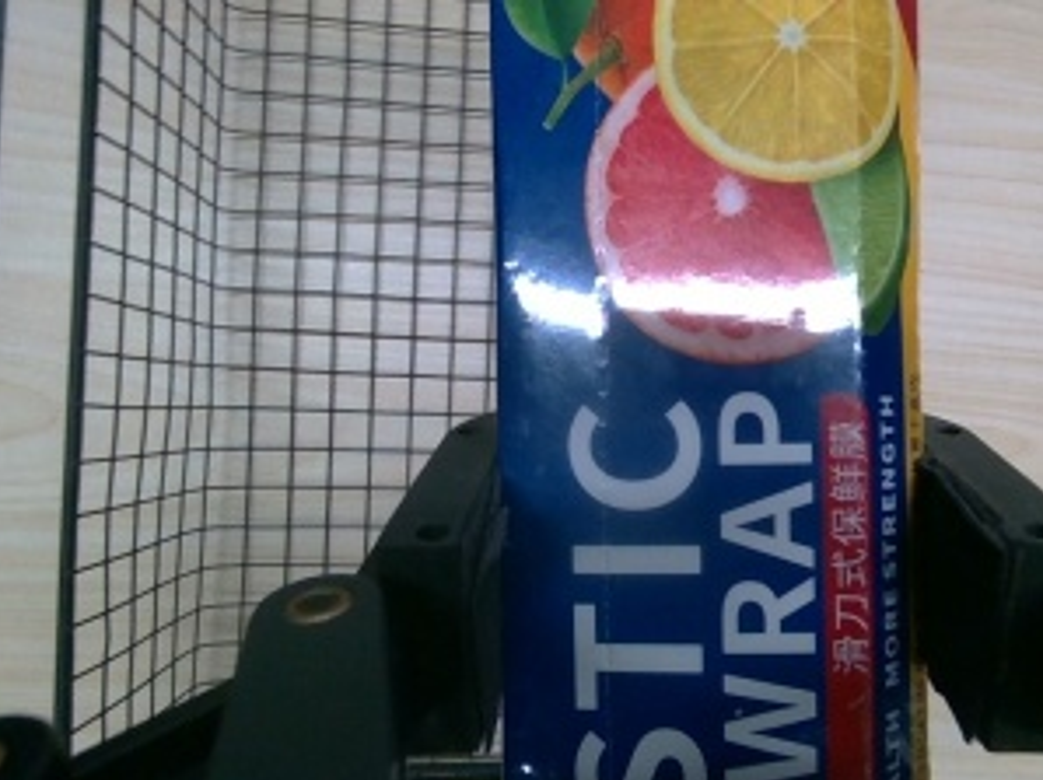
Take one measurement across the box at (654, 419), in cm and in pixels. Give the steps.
True size ≈ 4.6 cm
Edges: (501, 421), (918, 416)
Apparent size = sqrt((918 - 501)^2 + (421 - 416)^2) = 417 px
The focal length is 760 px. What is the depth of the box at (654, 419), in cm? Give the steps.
Depth = focal length * true size / apparent size = 760 * 4.6 / 417 = 8.4 cm
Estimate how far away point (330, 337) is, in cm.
25.2
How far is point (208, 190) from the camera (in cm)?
24.6
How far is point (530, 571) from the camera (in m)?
0.083
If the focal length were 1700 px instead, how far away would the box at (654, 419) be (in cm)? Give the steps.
Depth = focal length * true size / apparent size = 1700 * 4.6 / 417 = 18.8 cm
